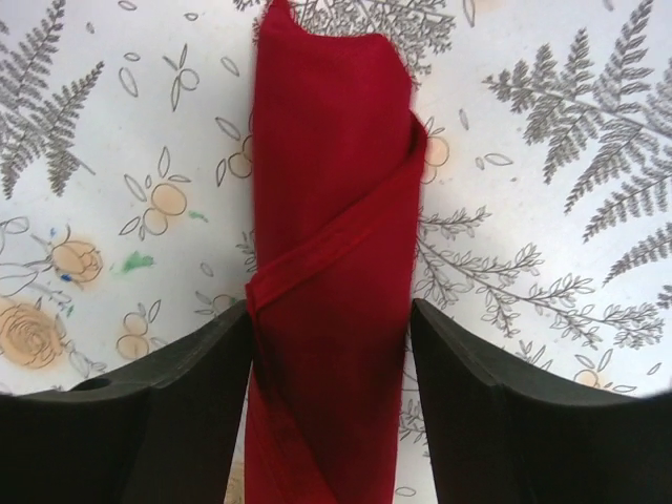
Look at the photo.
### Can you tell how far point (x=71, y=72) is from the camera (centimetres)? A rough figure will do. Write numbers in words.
Fourteen centimetres

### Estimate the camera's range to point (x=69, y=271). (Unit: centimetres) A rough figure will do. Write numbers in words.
Sixteen centimetres

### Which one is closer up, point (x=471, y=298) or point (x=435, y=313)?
Point (x=435, y=313)

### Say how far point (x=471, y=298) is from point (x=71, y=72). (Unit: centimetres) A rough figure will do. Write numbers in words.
Sixteen centimetres

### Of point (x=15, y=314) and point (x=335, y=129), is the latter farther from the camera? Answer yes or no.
No

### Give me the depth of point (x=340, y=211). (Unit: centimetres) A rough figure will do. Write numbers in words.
Twelve centimetres

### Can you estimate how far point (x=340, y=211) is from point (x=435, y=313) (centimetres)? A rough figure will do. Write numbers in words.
Four centimetres

